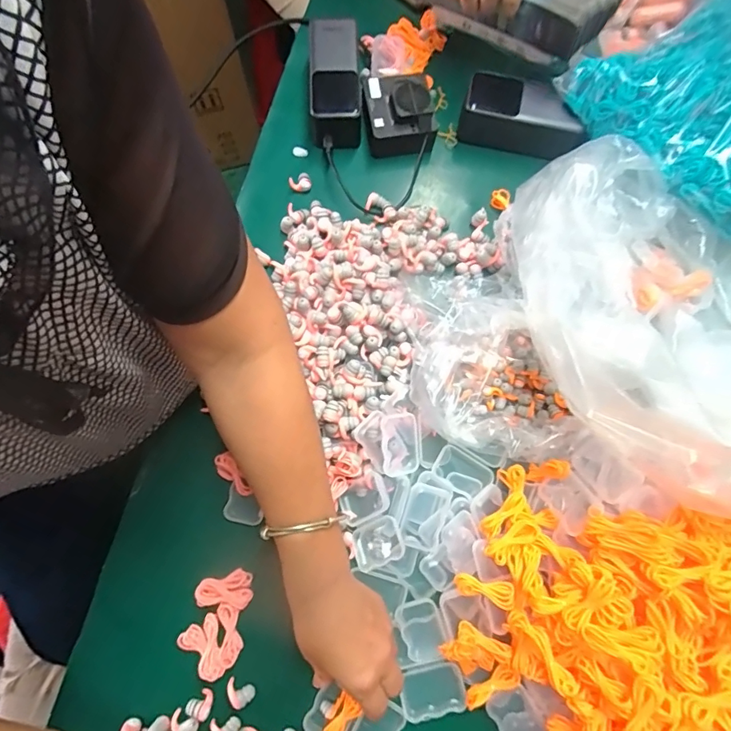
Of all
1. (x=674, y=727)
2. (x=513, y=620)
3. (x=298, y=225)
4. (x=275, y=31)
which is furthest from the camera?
(x=275, y=31)

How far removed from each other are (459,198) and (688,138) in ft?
0.698

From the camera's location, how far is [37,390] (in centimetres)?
23.9

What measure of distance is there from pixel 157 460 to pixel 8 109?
0.343 m

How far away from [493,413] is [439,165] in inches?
11.23

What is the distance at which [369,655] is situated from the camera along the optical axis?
33.9cm

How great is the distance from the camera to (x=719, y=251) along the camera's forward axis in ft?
1.406

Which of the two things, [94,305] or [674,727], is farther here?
[674,727]

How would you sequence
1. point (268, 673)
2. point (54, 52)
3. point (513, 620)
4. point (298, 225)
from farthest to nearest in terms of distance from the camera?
point (298, 225), point (268, 673), point (513, 620), point (54, 52)

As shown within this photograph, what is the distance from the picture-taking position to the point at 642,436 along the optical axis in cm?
30.4

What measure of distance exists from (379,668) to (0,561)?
48.3cm

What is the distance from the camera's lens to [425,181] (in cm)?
50.3

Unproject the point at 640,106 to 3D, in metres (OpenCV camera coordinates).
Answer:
(0.255, -0.240, 0.416)

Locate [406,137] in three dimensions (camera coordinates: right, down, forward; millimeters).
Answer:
(44, -245, 483)

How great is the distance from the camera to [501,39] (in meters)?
0.484

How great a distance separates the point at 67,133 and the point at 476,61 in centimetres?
52.5

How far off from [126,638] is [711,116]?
27.97 inches

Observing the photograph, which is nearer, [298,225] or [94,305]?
[94,305]

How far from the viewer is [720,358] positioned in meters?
0.411

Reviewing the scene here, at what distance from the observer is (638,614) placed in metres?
0.336

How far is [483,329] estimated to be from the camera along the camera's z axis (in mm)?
403

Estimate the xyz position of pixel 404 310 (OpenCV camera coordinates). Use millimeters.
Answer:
(37, -53, 430)
